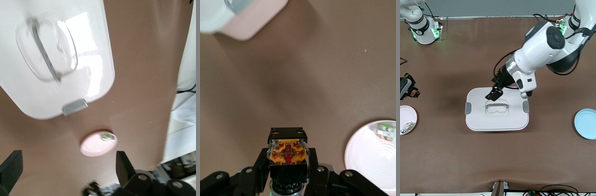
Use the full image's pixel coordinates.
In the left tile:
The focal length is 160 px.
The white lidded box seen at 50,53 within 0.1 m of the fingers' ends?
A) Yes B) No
B)
